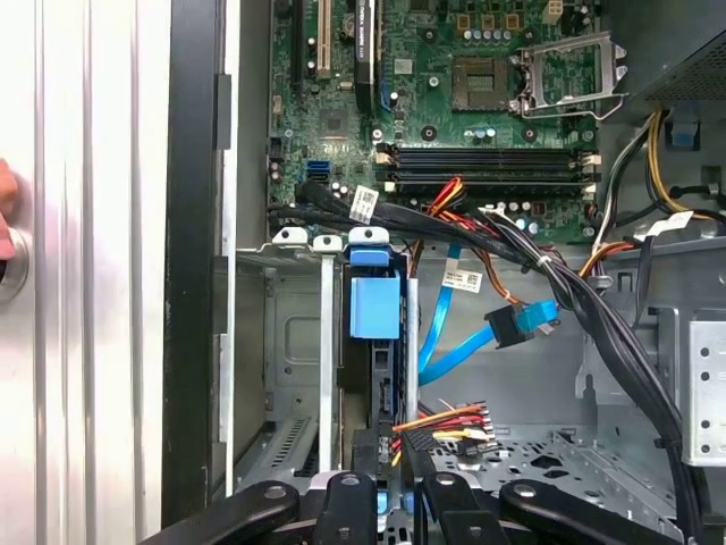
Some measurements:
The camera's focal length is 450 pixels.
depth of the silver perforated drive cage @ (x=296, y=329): 34.8cm
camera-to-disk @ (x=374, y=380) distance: 19.8cm
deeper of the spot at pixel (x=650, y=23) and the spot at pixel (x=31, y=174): The spot at pixel (x=31, y=174)
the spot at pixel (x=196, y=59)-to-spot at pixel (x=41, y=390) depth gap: 17.6cm
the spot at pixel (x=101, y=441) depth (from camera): 35.5cm
